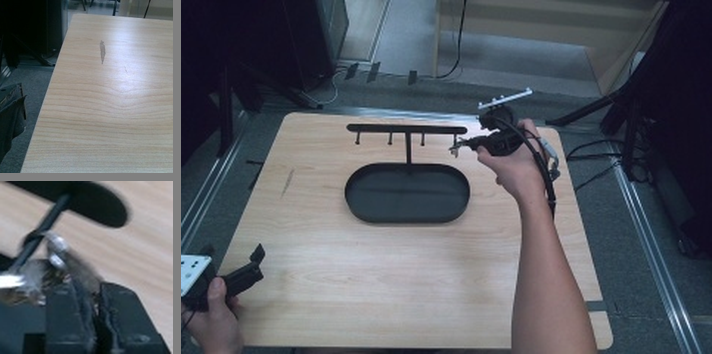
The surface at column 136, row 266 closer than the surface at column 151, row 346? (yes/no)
no
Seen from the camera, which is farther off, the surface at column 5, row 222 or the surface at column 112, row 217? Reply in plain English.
Comparing the surface at column 112, row 217 and the surface at column 5, row 222, the more distant object is the surface at column 5, row 222.
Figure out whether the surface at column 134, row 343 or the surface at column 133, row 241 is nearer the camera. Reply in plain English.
When the surface at column 133, row 241 and the surface at column 134, row 343 are compared by distance to the camera, the closer is the surface at column 134, row 343.
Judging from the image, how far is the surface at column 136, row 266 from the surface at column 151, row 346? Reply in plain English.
Measured point to point, the surface at column 136, row 266 and the surface at column 151, row 346 are 0.271 m apart.
